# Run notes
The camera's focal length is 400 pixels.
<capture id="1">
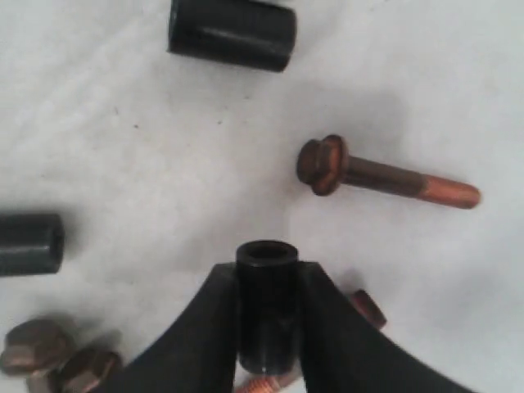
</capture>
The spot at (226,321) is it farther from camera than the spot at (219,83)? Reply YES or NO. NO
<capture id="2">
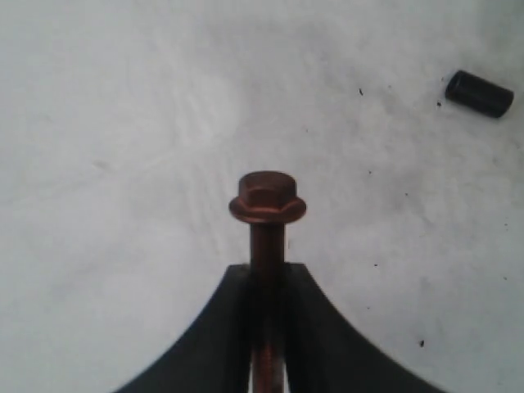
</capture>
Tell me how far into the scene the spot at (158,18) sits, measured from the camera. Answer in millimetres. 237 millimetres from the camera.
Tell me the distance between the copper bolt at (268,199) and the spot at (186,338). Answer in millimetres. About 38 millimetres, straight-line.
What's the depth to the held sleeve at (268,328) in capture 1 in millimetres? Roughly 102 millimetres.
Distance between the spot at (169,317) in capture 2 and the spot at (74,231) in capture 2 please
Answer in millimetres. 73 millimetres
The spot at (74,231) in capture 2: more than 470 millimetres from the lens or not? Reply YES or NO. NO
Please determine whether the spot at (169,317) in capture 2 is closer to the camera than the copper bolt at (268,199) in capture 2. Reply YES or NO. NO
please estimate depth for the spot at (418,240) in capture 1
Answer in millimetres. 141 millimetres.
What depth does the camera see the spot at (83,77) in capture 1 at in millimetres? Close to 103 millimetres.
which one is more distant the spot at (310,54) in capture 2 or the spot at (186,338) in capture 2 It would be the spot at (310,54) in capture 2.
